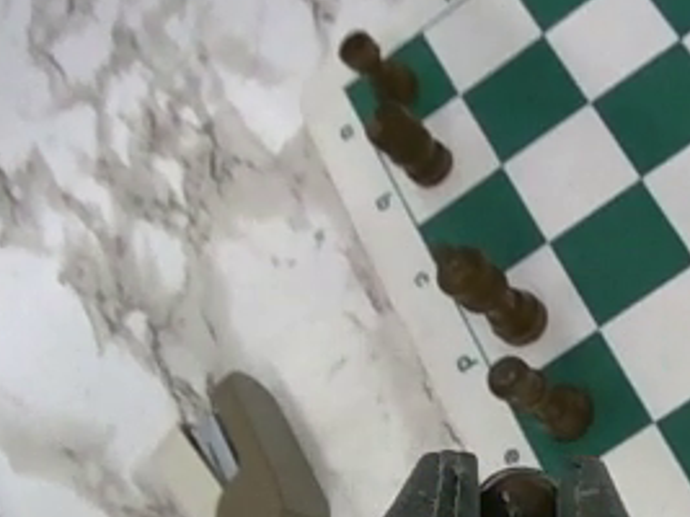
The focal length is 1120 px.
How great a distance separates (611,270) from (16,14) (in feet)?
1.151

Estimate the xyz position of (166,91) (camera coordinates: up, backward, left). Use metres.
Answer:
(0.069, -0.502, 0.072)

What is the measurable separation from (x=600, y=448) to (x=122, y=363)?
20.4 centimetres

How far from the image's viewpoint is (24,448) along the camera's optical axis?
467 millimetres

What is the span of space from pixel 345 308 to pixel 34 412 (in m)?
0.144

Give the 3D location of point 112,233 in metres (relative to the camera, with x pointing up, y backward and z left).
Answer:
(0.009, -0.486, 0.092)

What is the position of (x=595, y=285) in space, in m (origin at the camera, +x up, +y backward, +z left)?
(-0.008, -0.352, -0.080)

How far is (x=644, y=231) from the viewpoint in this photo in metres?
0.349

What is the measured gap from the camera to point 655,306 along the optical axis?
0.337 meters

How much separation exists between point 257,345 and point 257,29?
0.141 meters

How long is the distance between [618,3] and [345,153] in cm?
11.5

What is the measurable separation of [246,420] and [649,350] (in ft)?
0.438

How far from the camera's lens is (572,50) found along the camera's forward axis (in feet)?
1.287

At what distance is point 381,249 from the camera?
40.5 cm

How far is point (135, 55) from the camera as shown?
0.522 metres

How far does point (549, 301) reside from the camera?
35.9cm

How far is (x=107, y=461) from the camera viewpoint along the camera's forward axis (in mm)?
439

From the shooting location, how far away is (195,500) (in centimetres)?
37.9
